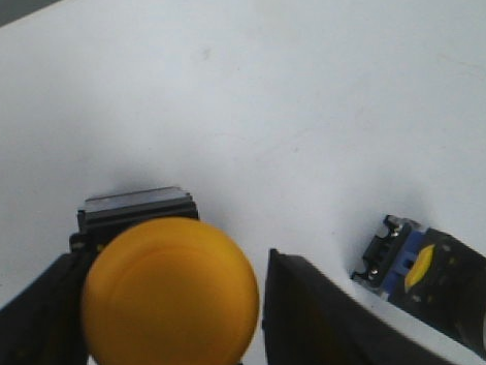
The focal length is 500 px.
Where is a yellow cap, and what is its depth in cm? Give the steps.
Location: (171, 300)
Edges: (82, 307), (258, 307)
Size in pixels = 258 − 82 = 176 px
Physical size ≈ 3.7 cm
Distance from the camera = focal length × physical size / size in pixels = 500 × 3.7 / 176 = 10.5 cm
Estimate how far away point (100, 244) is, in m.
0.139
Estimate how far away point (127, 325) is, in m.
0.103
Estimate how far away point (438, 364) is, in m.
0.075
